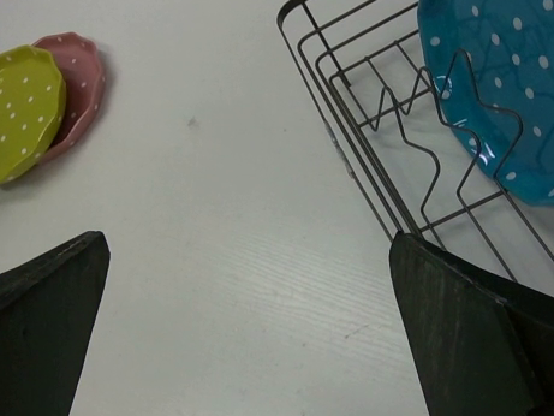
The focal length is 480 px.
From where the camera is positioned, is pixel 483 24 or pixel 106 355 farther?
pixel 106 355

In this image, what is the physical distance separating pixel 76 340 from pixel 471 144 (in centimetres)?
35.5

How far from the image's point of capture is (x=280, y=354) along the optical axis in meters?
0.399

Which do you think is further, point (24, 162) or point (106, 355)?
point (24, 162)

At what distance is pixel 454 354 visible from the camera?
0.105m

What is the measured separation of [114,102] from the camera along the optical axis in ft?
1.833

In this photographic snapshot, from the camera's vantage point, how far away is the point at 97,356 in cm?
45.0

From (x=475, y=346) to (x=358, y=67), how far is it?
41.0 cm

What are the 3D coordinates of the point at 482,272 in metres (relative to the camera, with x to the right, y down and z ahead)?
(0.045, 0.014, 0.109)

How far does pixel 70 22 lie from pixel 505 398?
715 millimetres

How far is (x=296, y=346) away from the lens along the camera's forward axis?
397 mm

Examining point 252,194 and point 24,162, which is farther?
point 24,162

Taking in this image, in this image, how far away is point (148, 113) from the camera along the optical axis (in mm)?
535

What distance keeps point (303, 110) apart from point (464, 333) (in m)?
0.392

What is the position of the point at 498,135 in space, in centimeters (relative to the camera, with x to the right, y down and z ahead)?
(16.8, -5.6, 36.8)

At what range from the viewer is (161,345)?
43.4 cm

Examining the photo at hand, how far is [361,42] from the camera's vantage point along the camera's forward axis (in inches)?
18.76
